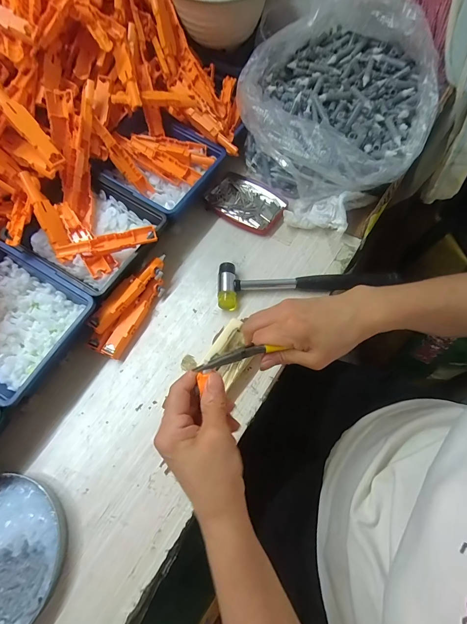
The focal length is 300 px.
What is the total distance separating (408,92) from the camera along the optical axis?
1.374ft

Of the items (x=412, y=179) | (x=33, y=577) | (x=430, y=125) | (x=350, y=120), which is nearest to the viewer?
(x=33, y=577)

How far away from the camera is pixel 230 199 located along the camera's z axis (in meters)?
0.479

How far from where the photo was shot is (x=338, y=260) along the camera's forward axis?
423 millimetres

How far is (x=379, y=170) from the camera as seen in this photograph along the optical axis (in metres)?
0.385

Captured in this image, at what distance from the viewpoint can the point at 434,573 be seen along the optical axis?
18.8 cm

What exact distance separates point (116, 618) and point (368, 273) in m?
0.454

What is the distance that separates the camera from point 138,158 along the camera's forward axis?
45.0cm

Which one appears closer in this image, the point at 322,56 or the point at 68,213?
the point at 68,213

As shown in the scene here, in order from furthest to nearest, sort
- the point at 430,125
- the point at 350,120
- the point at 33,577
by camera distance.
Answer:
the point at 350,120 → the point at 430,125 → the point at 33,577

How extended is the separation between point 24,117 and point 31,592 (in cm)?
50.5

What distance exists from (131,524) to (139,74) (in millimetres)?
584

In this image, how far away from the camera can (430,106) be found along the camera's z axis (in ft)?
1.249

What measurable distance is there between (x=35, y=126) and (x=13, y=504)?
1.381ft

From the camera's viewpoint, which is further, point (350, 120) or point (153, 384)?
point (350, 120)

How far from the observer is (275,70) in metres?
0.494

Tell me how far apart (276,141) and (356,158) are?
0.109 metres

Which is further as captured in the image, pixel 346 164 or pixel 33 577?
pixel 346 164

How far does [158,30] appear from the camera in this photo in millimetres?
466

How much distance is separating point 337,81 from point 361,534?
59.0 centimetres

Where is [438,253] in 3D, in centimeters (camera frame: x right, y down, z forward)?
(36.3, -10.3, 53.8)

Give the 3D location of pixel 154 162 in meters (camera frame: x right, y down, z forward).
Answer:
(-0.117, -0.221, 0.449)

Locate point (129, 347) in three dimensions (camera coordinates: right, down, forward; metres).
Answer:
(-0.133, 0.045, 0.389)
